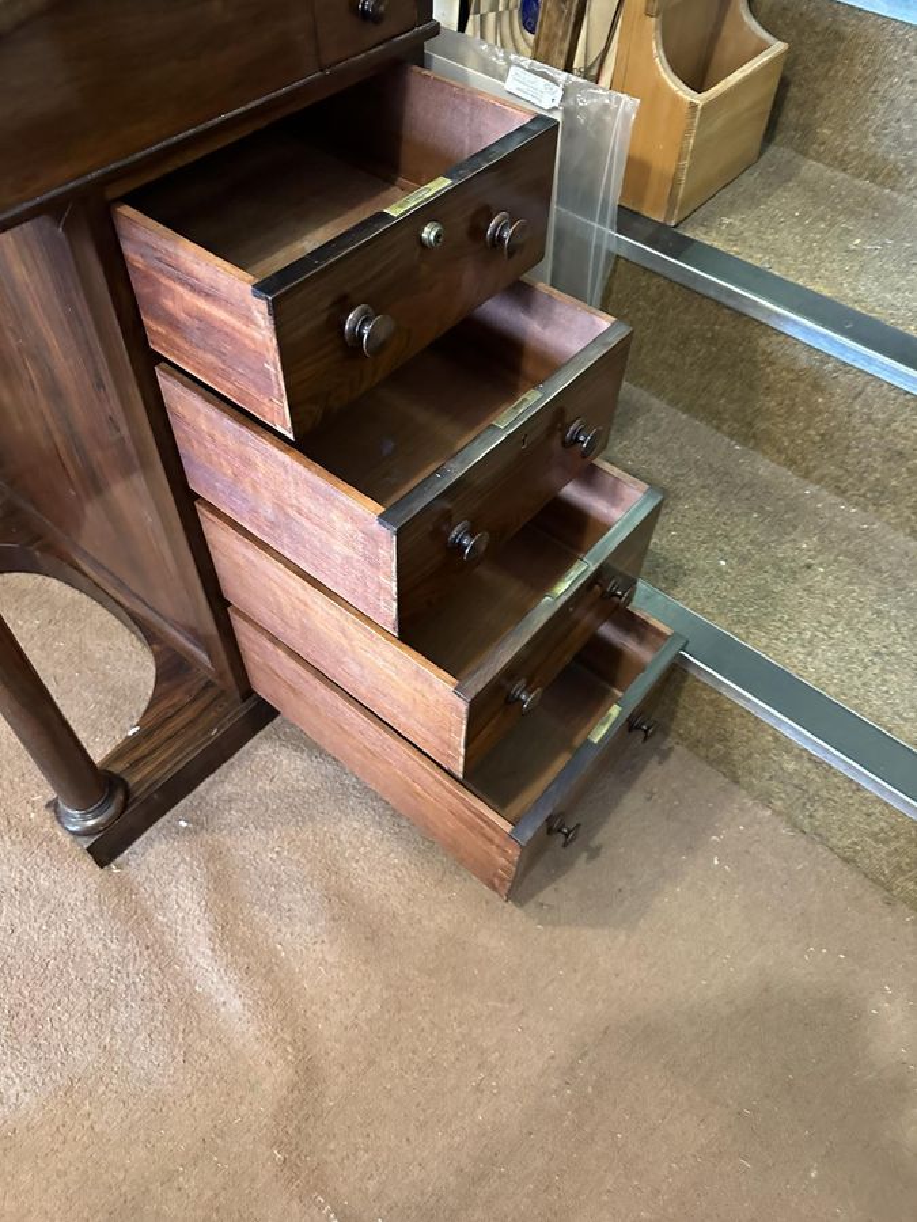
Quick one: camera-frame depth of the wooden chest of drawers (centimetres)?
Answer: 107.0 cm
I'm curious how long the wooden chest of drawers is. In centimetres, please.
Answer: 68.0 cm
